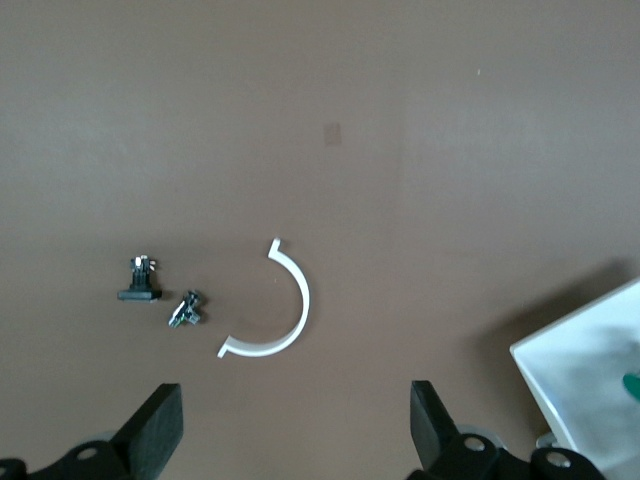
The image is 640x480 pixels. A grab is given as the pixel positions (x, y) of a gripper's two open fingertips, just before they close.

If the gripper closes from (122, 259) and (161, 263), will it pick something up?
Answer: Yes

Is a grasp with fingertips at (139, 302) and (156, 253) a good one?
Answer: No

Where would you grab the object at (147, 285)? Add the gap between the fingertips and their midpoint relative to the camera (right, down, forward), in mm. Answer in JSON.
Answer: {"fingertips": [[128, 253], [159, 306]], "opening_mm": 90, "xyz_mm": [-263, 53, 568]}

